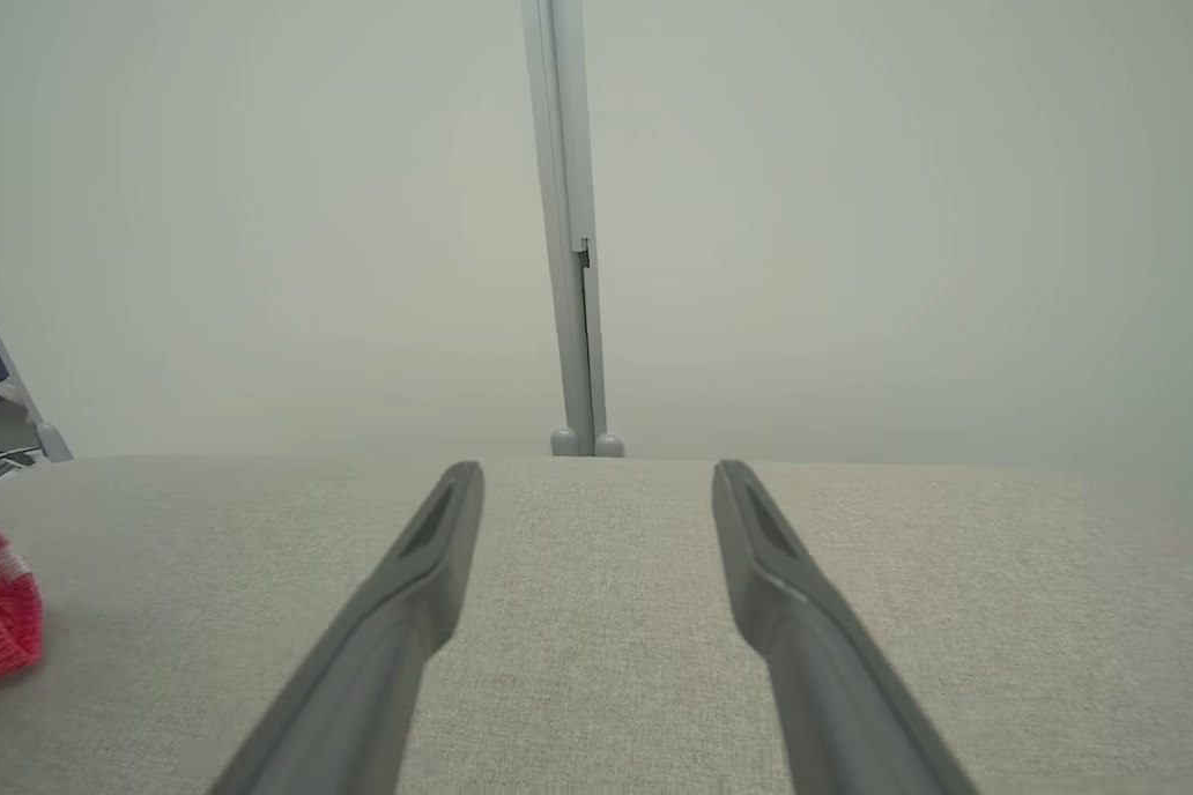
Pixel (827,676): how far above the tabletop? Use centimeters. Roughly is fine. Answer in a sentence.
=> Its height is 17 cm.
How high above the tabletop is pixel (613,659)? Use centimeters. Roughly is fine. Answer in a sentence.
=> It's 0 cm up.
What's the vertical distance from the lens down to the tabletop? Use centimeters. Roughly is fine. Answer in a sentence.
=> The camera is at 23 cm.
